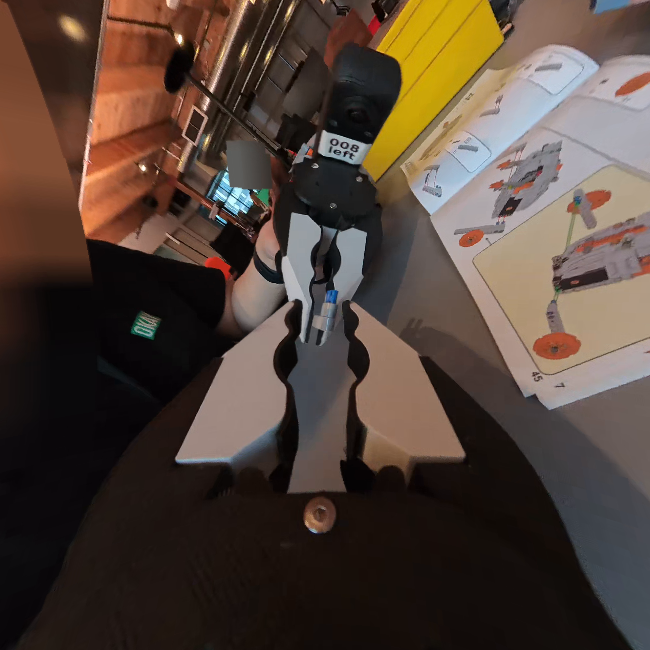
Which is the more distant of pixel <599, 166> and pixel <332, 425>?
Pixel <332, 425>.
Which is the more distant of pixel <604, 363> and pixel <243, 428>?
Pixel <604, 363>.
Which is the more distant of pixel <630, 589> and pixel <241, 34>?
Pixel <241, 34>.
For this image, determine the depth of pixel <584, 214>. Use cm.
Approx. 13.0 centimeters.
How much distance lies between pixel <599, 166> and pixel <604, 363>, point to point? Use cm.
Approx. 10.5 centimeters.
